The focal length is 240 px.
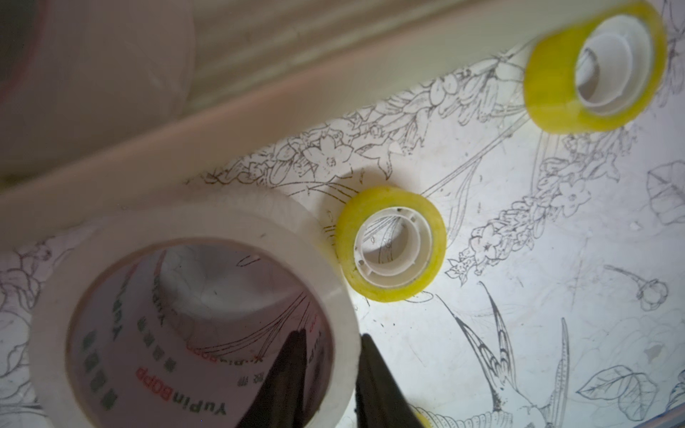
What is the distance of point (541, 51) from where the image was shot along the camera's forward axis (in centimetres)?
10.7

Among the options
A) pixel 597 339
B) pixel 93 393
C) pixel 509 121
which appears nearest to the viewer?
pixel 93 393

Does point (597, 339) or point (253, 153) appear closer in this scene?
point (253, 153)

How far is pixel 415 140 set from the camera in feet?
0.38

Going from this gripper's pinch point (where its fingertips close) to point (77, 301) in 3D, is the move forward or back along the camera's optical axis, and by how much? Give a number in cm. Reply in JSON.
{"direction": "back", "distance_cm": 2.4}

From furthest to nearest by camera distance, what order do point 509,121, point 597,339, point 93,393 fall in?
point 597,339 > point 509,121 > point 93,393

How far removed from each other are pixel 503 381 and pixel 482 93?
16.2 cm

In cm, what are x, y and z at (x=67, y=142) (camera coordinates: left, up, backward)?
(10.3, 2.5, -9.4)

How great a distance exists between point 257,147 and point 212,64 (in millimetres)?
34

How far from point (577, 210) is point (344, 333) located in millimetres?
148

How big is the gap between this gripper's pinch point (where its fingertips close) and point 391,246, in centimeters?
5.4

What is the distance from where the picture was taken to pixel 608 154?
128 millimetres

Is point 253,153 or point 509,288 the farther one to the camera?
point 509,288

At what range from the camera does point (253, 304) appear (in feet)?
0.40

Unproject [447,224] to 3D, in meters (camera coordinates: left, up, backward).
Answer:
(-0.061, -0.007, -0.126)

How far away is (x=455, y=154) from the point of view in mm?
118

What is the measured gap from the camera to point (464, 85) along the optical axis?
0.367ft

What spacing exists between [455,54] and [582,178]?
97 mm

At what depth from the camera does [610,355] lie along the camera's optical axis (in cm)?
15.7

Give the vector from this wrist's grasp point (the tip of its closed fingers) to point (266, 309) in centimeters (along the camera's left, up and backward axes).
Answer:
(3.3, 0.3, -2.6)

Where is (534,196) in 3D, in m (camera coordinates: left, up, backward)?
(-0.110, 0.007, -0.128)

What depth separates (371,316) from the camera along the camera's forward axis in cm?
13.1

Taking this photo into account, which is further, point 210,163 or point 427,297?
point 427,297

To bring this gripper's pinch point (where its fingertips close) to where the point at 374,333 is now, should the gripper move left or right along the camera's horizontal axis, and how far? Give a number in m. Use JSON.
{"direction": "right", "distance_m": 0.025}

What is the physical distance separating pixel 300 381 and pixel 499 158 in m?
0.13

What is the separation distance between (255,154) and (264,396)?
83 mm

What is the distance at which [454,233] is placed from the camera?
127 mm
